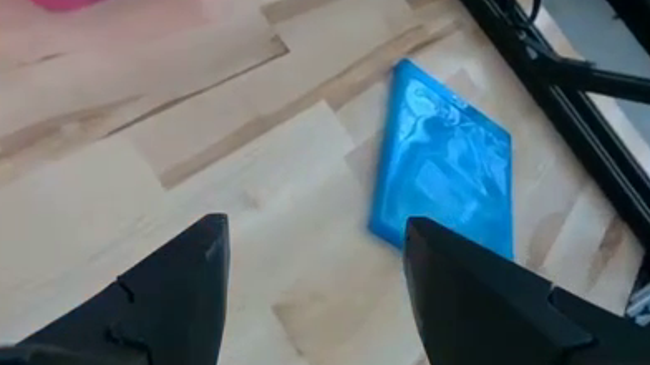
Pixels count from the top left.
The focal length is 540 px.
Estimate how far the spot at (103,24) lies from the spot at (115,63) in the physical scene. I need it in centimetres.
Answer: About 2.9 centimetres apart.
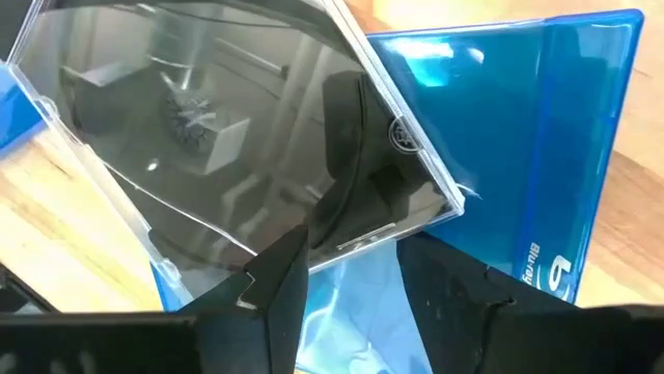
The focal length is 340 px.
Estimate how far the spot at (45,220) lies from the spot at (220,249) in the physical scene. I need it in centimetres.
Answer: About 14.1 centimetres apart.
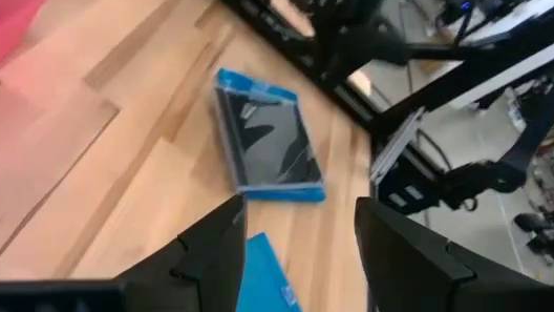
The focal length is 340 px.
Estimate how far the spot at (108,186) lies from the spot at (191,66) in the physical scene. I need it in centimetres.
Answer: About 19.3 centimetres apart.
